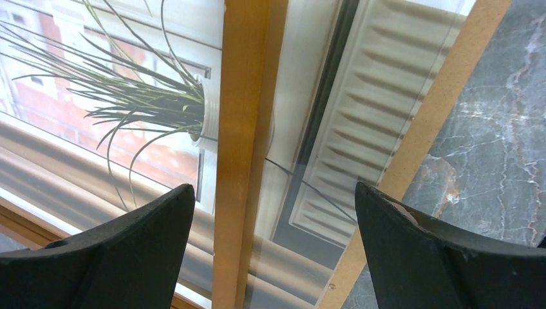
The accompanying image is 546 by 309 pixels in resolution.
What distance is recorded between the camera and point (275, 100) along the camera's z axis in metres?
0.149

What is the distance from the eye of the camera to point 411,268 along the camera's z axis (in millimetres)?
87

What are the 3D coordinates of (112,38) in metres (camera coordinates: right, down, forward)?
(-0.100, -0.071, 0.168)

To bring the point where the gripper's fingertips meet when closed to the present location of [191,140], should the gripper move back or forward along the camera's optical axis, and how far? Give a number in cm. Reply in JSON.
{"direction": "forward", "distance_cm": 3.2}

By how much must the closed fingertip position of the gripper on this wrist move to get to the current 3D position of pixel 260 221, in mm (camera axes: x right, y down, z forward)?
(-10, 27, 44)

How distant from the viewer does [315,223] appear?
18.0 cm

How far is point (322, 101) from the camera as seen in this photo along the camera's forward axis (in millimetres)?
143

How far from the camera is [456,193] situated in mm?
139

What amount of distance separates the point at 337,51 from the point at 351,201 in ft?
0.277

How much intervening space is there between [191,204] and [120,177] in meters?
0.121

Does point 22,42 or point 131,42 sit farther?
point 22,42

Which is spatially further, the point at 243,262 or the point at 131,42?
the point at 243,262

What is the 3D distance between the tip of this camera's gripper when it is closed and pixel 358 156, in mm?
49

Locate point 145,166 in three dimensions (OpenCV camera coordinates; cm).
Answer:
(-10.0, 0.8, 21.1)

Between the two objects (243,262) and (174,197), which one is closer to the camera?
(174,197)

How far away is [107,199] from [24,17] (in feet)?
0.488

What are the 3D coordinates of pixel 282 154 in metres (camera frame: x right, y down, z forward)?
(0.003, -0.001, 0.164)

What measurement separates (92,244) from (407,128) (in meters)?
0.132

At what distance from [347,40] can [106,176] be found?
8.66 inches

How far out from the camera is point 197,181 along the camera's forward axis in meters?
0.197

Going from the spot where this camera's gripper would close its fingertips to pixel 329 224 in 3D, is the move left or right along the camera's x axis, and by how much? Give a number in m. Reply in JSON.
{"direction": "right", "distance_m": 0.035}

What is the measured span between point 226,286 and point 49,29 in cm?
21.8

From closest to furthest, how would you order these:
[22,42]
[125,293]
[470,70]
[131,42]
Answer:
[125,293], [470,70], [131,42], [22,42]

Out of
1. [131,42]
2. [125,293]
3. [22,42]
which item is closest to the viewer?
[125,293]

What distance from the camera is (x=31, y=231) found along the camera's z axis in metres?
0.343

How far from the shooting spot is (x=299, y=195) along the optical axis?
0.174 metres

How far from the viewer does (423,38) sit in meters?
0.115
